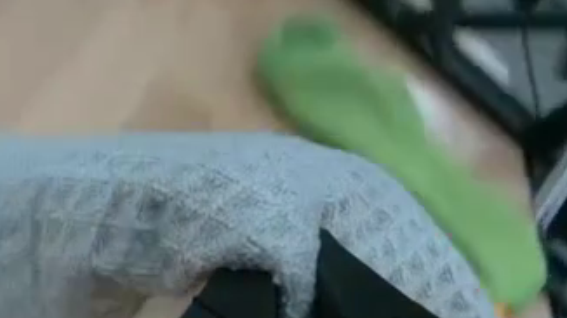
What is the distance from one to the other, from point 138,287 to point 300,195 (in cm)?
3.2

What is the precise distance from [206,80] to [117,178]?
29.9cm

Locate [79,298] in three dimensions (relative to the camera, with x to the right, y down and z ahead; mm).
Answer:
(-37, 25, 99)

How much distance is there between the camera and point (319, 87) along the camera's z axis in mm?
425

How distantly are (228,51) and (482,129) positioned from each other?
13.97 inches

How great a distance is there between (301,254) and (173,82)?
0.294 metres

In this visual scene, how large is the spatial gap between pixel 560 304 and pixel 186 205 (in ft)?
1.800

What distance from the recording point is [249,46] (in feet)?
1.458

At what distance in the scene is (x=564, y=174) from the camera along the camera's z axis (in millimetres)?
634

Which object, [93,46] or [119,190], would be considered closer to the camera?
[119,190]

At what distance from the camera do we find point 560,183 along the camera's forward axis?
63.3 centimetres

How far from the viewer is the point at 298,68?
0.417 metres

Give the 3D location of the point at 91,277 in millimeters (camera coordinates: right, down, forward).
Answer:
(-34, 21, 97)

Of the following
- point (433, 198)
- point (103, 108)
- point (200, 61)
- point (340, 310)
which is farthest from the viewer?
point (433, 198)

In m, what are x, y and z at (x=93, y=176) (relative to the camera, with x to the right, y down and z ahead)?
(-0.034, 0.003, 0.098)

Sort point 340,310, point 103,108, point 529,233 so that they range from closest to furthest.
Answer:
point 340,310, point 103,108, point 529,233

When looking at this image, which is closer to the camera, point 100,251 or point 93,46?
point 100,251

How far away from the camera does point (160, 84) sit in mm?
357

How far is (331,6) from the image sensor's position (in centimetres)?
57.4

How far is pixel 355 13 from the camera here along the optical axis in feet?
1.970

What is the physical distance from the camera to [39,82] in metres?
0.297

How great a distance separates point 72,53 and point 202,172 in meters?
0.264

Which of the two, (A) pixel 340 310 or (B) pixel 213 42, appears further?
(B) pixel 213 42
